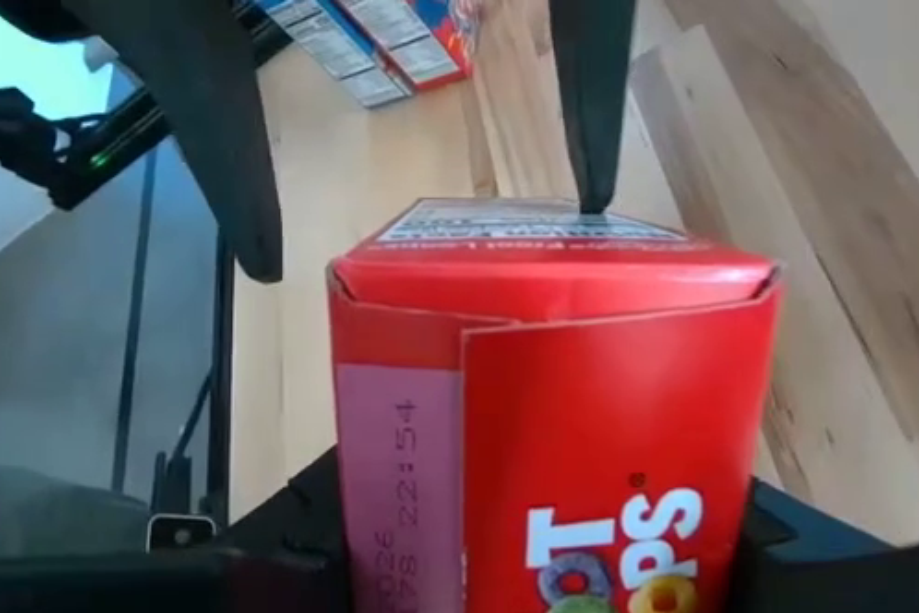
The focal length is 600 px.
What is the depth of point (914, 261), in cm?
23.0
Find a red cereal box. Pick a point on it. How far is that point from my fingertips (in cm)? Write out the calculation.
Where the fingertips would meet: at (515, 434), depth ≈ 10.9 cm
Red cereal box: at (552, 331), depth ≈ 5.1 cm
Ahead = object depth - fingertip depth = 5.1 - 10.9 = -5.8 cm
Right of the fingertips ≈ -0.2 cm
Down from the fingertips ≈ -1.9 cm
Straight-line distance = √(ahead² + right² + down²) = √((-5.8)² + (-0.2)² + (-1.9)²) = 6.1 cm
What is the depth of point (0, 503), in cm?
62.5
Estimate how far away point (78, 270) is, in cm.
242.2
